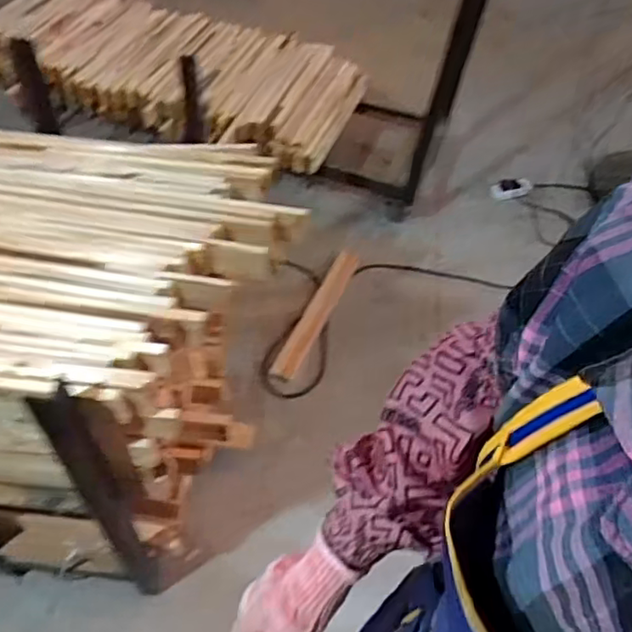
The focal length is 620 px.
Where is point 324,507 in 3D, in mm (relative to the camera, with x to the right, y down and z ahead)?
(21, 448, 1448)

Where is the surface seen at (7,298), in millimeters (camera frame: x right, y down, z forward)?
(-410, -23, 822)

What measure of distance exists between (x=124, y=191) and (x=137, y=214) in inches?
3.33

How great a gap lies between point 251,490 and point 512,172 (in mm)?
1515

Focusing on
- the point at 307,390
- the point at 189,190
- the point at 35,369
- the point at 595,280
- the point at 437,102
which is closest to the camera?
the point at 595,280

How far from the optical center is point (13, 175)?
39.50 inches

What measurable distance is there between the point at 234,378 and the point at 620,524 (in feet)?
4.560

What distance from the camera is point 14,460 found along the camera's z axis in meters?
0.906

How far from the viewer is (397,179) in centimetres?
195.1

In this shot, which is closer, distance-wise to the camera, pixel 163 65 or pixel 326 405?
pixel 326 405

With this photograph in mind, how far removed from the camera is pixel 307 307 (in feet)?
5.722

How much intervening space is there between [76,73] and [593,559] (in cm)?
199.3

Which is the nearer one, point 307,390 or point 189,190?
point 189,190

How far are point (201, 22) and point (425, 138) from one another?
0.897 meters

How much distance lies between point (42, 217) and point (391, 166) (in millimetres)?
1221

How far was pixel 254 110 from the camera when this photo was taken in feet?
5.902

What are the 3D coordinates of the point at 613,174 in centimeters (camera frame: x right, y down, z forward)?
(111.2, -52.8, 231.1)

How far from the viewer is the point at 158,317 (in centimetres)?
81.3

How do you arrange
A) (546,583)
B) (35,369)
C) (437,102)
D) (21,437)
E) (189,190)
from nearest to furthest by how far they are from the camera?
1. (546,583)
2. (35,369)
3. (21,437)
4. (189,190)
5. (437,102)

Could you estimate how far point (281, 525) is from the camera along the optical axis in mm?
1404

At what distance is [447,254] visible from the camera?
6.316 feet

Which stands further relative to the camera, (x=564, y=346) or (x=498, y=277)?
(x=498, y=277)

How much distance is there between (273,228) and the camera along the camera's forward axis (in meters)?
0.937
